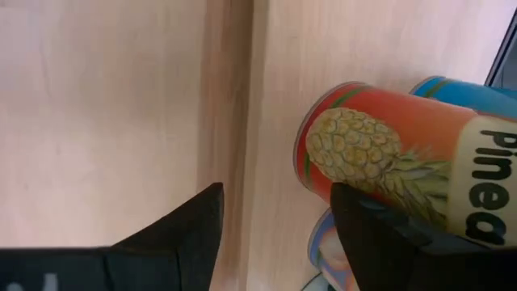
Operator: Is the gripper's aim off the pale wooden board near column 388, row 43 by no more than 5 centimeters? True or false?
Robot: false
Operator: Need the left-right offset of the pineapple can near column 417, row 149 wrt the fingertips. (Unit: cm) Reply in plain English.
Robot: 4.3 centimeters to the right to line up with the pineapple can near column 417, row 149.
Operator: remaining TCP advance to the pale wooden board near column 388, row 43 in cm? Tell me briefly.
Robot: Looks like 5.4 centimeters.
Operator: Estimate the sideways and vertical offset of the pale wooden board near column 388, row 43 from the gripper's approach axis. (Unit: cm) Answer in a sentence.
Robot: The alignment correction needed for the pale wooden board near column 388, row 43 in gripper coordinates is 6.0 centimeters to the right and 5.9 centimeters up.
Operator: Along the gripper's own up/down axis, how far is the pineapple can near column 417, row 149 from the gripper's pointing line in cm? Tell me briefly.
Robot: Estimate: 2.5 centimeters up.
